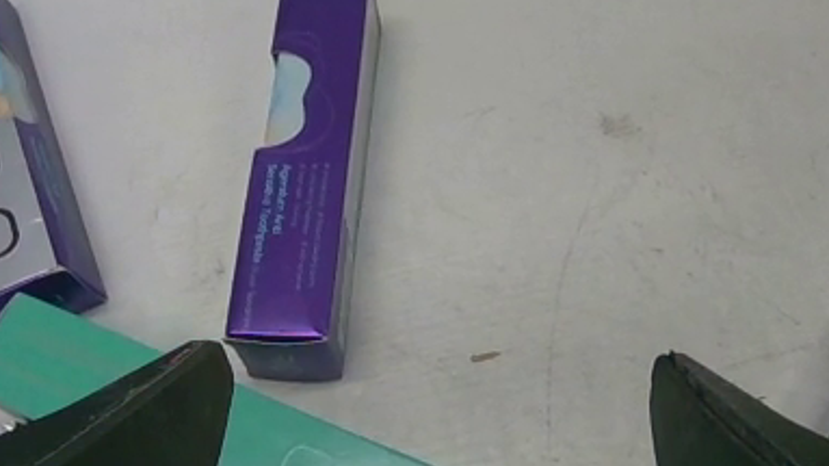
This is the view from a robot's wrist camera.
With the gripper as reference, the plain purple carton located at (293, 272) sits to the left.
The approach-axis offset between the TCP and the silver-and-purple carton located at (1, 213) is 15 cm.
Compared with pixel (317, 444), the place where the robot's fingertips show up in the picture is higher.
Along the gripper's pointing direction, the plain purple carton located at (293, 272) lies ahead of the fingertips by 12 cm.
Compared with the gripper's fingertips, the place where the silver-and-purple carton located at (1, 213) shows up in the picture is higher.
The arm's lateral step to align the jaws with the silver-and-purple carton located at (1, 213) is 19 cm left.
